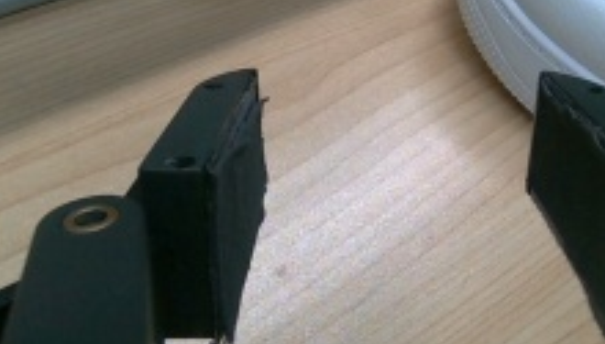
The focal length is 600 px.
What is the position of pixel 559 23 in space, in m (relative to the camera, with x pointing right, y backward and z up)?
(0.087, -0.191, 0.050)

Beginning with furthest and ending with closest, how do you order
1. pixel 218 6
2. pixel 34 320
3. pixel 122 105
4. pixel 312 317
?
pixel 218 6 > pixel 122 105 > pixel 312 317 > pixel 34 320

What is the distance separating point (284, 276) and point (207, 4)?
4.21 inches

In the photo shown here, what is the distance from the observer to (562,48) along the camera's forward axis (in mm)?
194

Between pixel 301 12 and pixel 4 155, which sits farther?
pixel 301 12

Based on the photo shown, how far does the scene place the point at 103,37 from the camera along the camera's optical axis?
206 mm

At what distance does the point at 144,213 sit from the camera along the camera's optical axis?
0.081m

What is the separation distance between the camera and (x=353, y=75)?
0.214m

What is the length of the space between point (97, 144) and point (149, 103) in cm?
2.1

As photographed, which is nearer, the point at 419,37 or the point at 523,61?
the point at 523,61

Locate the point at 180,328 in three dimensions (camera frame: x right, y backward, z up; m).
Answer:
(-0.017, -0.089, -0.022)

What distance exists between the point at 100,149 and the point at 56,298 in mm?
126

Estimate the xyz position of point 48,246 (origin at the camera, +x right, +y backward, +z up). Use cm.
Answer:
(-3.0, -7.4, -0.9)

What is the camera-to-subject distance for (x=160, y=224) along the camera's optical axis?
0.083 metres

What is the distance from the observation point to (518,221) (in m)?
0.193

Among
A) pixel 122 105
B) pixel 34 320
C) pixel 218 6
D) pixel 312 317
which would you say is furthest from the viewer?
pixel 218 6

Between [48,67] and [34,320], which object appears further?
[48,67]

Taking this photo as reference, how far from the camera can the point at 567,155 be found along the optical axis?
93 millimetres

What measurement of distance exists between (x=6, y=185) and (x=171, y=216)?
0.114 m

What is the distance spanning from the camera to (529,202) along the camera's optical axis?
19.8 centimetres

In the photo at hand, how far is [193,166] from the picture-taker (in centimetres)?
8.1

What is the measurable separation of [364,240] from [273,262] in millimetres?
28
